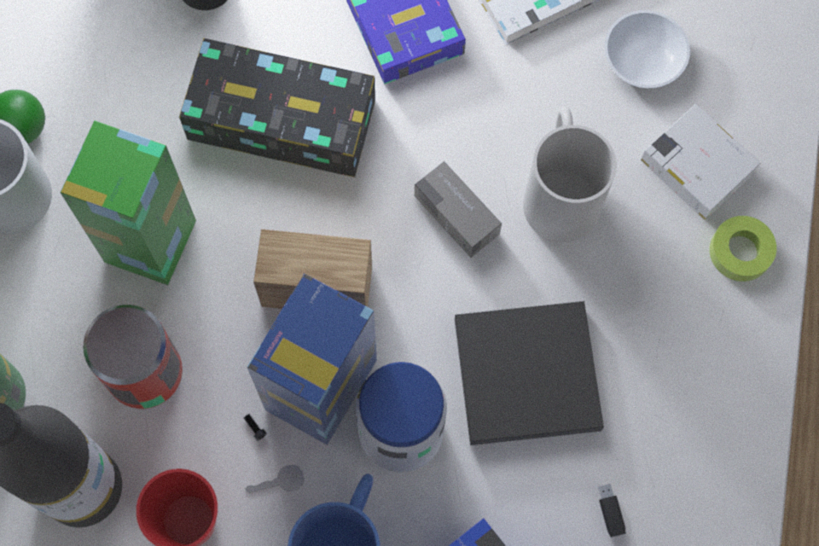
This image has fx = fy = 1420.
As the crow flies, the box located at (315, 358) to the plug located at (611, 511) is 0.33 m.
Measured point to point, the jar located at (401, 416) and the spot at (765, 136) are 0.50 m apart.
The extra depth of the spot at (765, 136) over the jar located at (401, 416) is 0.22 m.
Of the plug located at (611, 511) and the bottle located at (56, 466), the one nearer the lens is the bottle.
From the viewpoint of this photo, the box located at (315, 358) is 1.19 m away.
The range from the camera to the spot at (583, 18) is 1.48 m.
The z-distance from the camera to the spot at (610, 168) is 1.33 m.
